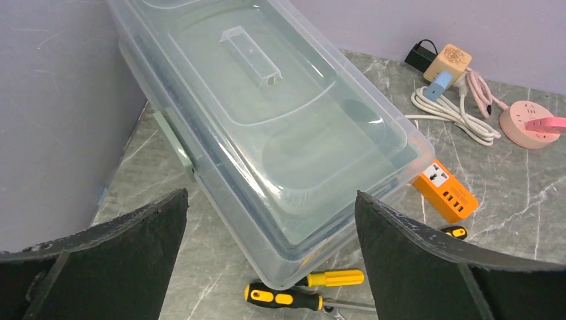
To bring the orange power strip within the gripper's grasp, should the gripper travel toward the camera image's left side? no
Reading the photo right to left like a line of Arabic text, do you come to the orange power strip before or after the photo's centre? before
